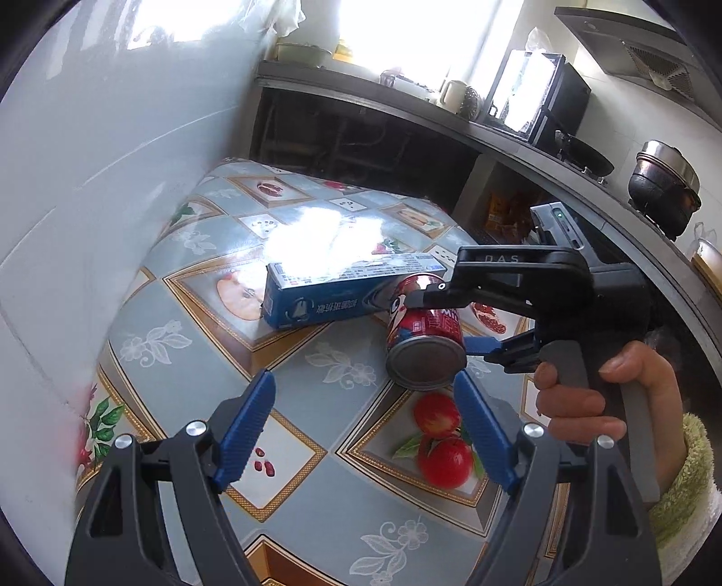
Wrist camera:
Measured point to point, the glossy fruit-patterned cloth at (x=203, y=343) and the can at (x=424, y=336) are 17 cm apart.
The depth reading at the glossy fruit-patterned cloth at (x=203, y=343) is 19 cm.
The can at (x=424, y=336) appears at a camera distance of 19 cm.
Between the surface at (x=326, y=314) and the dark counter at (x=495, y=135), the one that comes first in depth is the surface at (x=326, y=314).
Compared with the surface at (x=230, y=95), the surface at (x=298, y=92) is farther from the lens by 36 cm.
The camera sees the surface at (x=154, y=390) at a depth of 14 cm.
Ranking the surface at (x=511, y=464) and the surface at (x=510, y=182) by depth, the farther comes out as the surface at (x=510, y=182).
